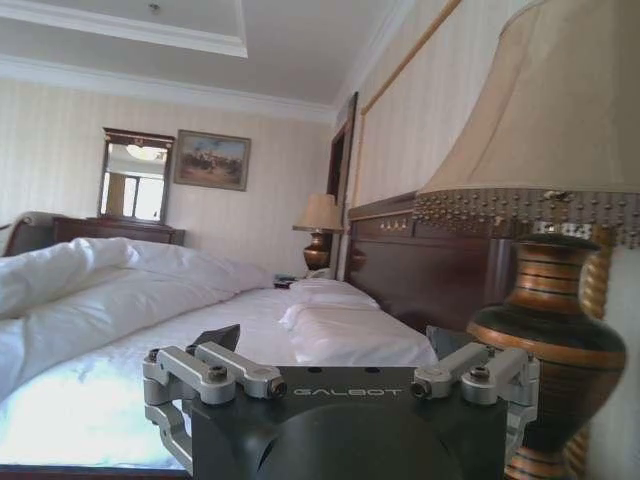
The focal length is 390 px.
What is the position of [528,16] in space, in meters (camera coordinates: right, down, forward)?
(0.288, -0.307, 0.522)

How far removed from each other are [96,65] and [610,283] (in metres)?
4.73

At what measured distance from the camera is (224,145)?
14.433ft

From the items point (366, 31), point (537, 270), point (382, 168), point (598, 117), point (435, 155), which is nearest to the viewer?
point (598, 117)

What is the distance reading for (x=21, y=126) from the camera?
162.78 inches

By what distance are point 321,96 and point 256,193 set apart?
1285 millimetres

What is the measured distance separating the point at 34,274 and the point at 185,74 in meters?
3.60

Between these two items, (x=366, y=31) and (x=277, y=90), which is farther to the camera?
(x=277, y=90)

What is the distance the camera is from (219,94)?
438.6 centimetres

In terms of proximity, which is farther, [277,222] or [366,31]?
[277,222]

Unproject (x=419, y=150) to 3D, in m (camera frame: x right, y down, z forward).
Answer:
(0.476, -0.424, 1.778)

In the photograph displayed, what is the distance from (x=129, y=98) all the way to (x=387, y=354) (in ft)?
14.20

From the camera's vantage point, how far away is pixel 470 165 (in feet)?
1.70

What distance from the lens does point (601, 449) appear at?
718mm

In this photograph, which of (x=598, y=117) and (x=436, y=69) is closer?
(x=598, y=117)

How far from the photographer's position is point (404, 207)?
1.73 metres

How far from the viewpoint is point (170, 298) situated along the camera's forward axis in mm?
1503

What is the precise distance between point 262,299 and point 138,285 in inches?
35.01

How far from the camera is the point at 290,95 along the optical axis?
4340 mm

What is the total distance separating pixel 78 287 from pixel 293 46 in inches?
107.39

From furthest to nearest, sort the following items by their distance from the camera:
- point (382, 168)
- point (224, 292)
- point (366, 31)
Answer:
point (366, 31) > point (382, 168) > point (224, 292)

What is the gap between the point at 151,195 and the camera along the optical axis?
430.1cm

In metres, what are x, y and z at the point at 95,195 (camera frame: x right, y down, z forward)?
(-2.393, -0.527, 4.250)
